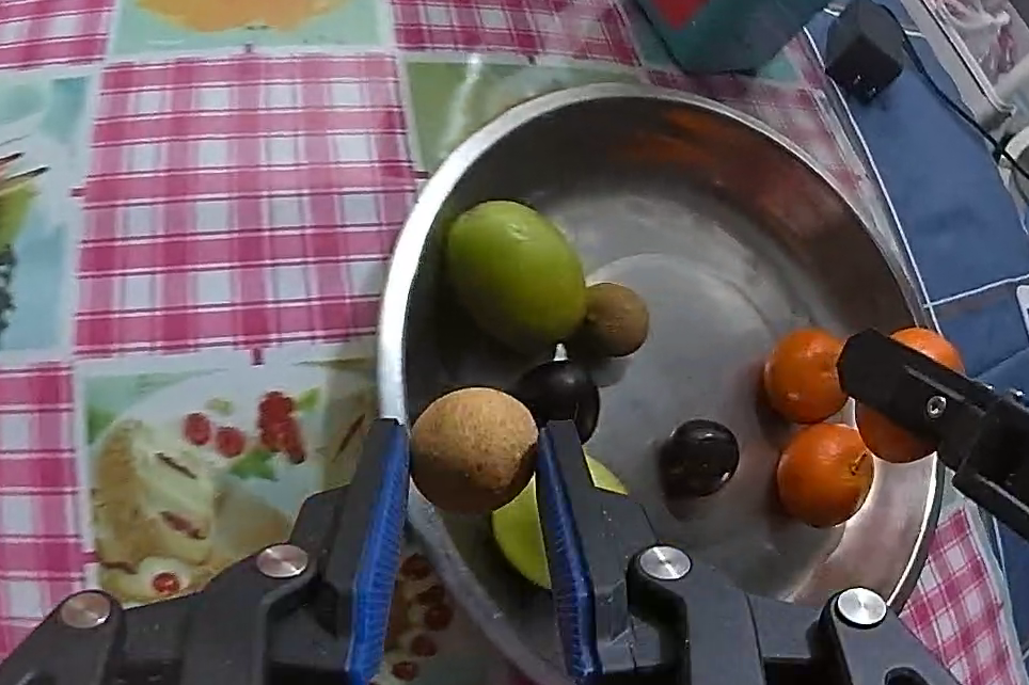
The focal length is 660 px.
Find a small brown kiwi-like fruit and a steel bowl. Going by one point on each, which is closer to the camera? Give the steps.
Small brown kiwi-like fruit: at (614, 320), depth ~ 21.2 cm
Steel bowl: at (721, 144), depth ~ 26.1 cm
Compare the depths: 21.2 < 26.1
Closer to the camera: small brown kiwi-like fruit
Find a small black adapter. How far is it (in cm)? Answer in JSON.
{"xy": [865, 48], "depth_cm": 32.6}
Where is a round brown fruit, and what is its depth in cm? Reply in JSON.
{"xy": [475, 448], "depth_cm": 11.9}
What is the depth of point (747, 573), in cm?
20.6
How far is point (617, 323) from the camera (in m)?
0.212
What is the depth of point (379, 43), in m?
0.268
